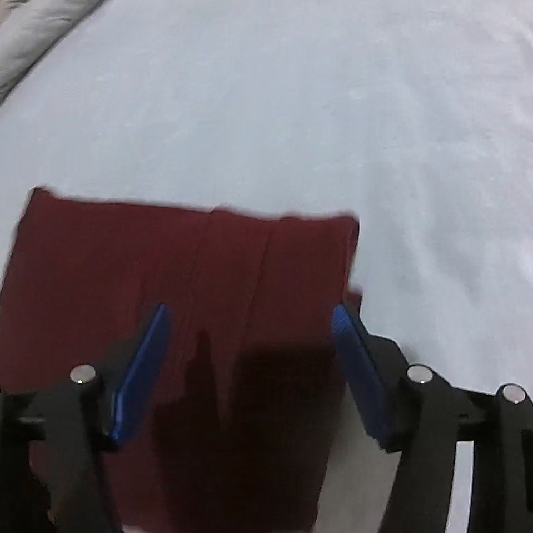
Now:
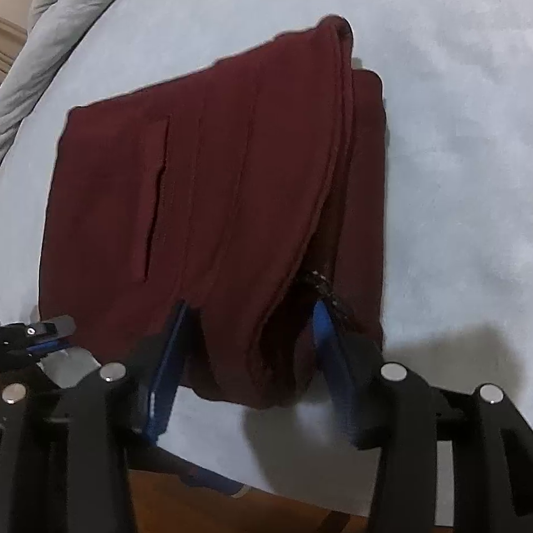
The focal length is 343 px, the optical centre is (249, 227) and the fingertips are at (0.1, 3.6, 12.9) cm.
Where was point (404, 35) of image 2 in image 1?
[399, 226]
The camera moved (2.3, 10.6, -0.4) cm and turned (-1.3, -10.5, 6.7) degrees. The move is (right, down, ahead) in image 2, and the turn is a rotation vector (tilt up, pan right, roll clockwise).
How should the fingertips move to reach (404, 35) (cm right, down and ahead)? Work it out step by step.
Same point in image 1: (399, 226)
Lens distortion: too large to triangulate
Depth ≈ 18.0 cm
Right of the camera ≈ 10.0 cm
Down from the camera ≈ -12.5 cm
Offset = (right, down, depth) − fingertips = (10.0, -12.5, 18.0) − (0.1, 3.6, 12.9) = (9.9, -16.1, 5.1) cm
Would the fingertips close on that exact spot? no
